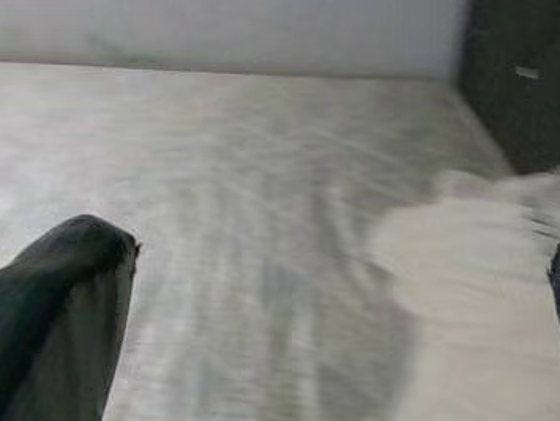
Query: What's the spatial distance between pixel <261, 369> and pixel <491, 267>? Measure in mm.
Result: 259
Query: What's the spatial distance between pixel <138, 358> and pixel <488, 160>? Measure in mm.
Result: 721
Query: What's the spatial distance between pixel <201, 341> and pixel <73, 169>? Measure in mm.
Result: 461
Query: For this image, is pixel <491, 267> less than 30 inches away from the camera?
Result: Yes.
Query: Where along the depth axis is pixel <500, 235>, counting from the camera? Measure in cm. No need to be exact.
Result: 62
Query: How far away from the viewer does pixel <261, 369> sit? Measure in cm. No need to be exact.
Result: 67
